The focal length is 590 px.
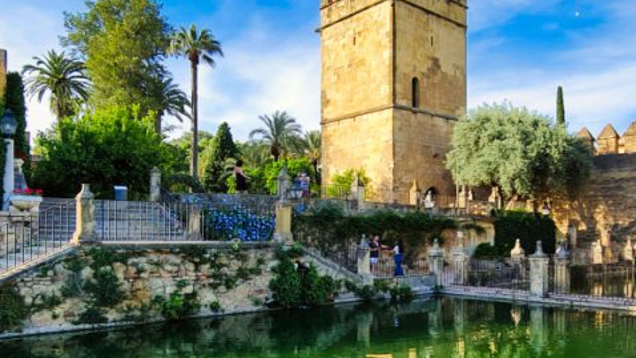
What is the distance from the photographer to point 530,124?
26.7m

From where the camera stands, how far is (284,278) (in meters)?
15.2

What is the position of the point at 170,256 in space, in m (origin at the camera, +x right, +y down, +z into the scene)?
(-3.37, 1.82, 13.58)

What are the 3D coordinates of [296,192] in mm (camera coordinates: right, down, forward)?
(-807, 577, 22910)

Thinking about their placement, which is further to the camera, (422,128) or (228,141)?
(228,141)

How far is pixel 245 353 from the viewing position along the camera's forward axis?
1004 cm

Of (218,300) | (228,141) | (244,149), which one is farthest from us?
(244,149)

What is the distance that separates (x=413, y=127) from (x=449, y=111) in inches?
131

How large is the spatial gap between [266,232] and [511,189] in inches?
581

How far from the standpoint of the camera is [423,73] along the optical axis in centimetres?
3129

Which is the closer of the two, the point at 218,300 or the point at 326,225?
the point at 218,300

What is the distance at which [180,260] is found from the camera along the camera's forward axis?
1372 cm

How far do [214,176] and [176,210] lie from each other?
13229 millimetres

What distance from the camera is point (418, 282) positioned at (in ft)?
60.9

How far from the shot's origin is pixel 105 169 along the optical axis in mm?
20379

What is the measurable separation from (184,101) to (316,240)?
59.1ft

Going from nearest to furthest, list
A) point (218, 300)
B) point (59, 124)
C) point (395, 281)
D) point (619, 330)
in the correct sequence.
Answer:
1. point (619, 330)
2. point (218, 300)
3. point (395, 281)
4. point (59, 124)

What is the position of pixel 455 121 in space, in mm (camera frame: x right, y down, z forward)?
(7511, -3006, 31988)

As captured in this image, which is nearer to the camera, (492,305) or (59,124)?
(492,305)

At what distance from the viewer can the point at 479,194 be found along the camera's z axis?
30753 mm

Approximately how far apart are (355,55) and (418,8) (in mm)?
3934

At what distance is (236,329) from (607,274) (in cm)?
1571

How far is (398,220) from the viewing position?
68.8 ft
